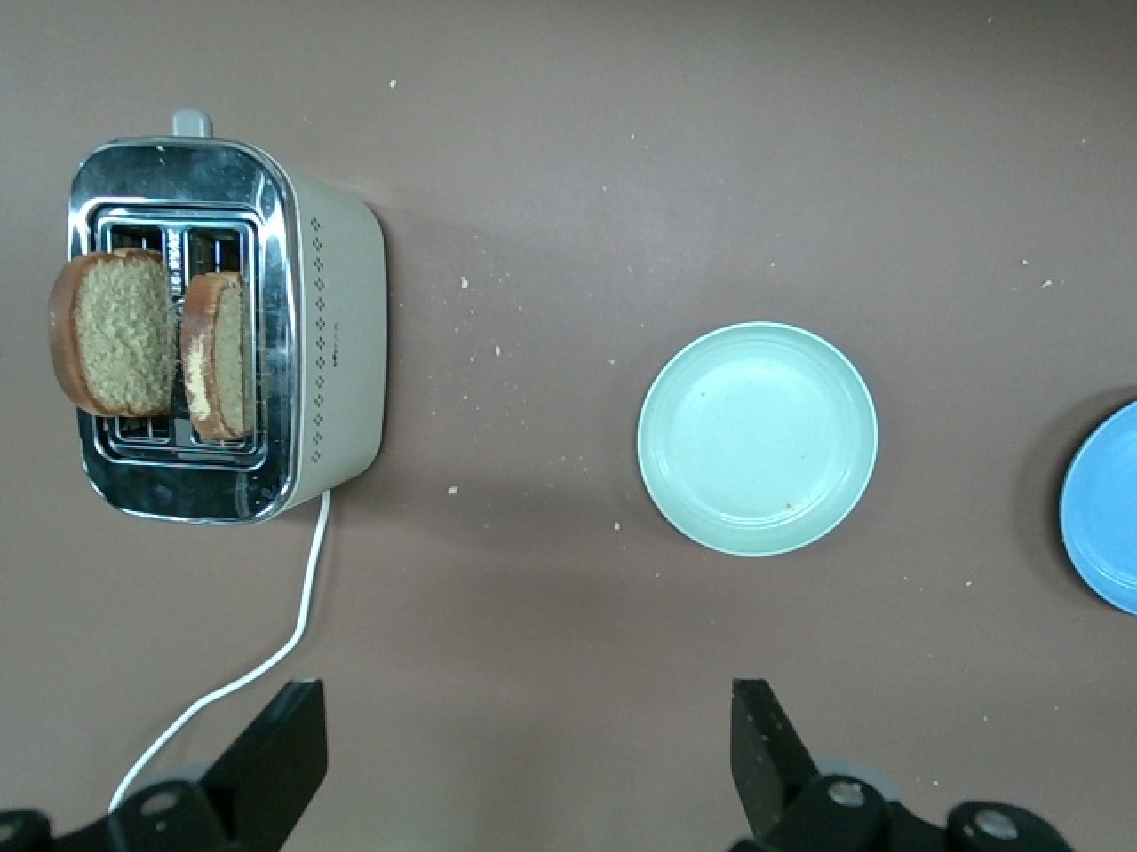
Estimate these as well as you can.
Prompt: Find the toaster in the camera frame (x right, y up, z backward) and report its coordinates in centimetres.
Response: (-23.7, 14.7, -42.2)

